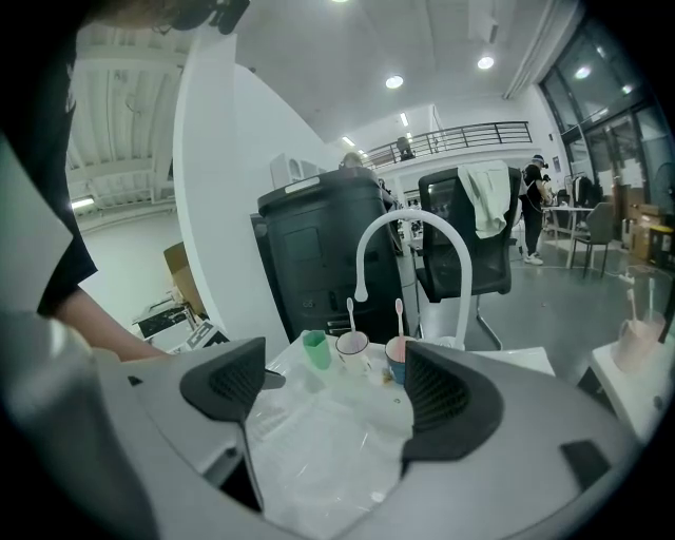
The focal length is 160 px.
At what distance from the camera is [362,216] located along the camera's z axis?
1.848ft

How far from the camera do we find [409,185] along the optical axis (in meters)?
4.660

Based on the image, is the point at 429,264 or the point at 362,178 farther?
the point at 429,264

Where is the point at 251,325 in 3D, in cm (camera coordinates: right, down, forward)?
(-33.2, 23.7, 56.5)

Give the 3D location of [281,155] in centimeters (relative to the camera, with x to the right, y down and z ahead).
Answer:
(-66.0, -132.9, 164.8)

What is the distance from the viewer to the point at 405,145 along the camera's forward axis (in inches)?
168.78

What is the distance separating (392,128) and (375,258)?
19.649ft

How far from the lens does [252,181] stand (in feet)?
4.876

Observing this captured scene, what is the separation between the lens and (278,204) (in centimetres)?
56.6

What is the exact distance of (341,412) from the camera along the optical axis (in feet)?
0.996

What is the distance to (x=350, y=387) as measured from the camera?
0.341 meters

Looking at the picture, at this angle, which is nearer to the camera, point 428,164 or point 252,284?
point 252,284

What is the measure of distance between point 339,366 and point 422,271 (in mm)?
862

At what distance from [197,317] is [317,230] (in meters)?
0.962

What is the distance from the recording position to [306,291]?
2.179 feet

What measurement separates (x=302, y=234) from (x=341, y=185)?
0.236m

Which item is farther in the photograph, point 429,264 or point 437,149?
point 437,149

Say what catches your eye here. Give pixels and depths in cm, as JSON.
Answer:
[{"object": "blue mug", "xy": [396, 359], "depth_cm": 27.2}, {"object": "pink toothbrush", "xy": [399, 312], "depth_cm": 33.1}, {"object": "white toothbrush", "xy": [350, 310], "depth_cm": 39.0}]
